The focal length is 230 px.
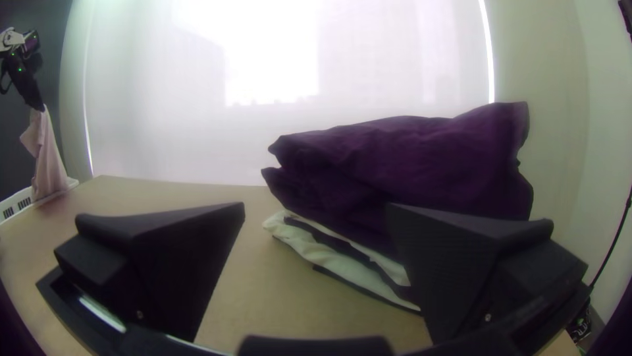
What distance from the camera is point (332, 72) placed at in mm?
633

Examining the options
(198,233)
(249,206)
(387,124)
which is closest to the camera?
(198,233)

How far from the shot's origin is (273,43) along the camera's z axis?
619 mm

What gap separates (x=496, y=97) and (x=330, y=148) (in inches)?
29.07

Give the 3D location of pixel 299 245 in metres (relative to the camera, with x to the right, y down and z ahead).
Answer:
(-0.022, 0.122, 0.273)

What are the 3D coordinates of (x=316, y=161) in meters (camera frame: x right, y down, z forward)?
(0.000, 0.011, 0.251)

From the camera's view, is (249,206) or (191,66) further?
(191,66)

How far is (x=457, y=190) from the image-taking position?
0.155 meters

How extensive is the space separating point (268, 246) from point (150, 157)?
73.8 cm

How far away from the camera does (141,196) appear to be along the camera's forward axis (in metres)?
0.465

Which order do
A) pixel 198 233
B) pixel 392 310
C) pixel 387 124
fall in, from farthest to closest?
pixel 387 124
pixel 392 310
pixel 198 233

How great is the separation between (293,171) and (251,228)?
161 mm

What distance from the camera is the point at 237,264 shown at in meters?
0.271

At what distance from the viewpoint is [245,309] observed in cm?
19.3

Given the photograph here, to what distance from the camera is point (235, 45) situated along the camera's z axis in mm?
624

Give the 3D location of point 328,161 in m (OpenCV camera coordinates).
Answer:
(0.012, 0.011, 0.242)

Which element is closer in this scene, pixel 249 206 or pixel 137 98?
pixel 249 206

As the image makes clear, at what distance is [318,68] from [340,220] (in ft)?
1.696

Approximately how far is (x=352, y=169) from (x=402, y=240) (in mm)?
135

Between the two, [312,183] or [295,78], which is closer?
[312,183]

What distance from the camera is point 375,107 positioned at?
25.54 inches

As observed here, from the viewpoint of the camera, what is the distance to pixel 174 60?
2.097 ft

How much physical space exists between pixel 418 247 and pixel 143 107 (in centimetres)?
96.7
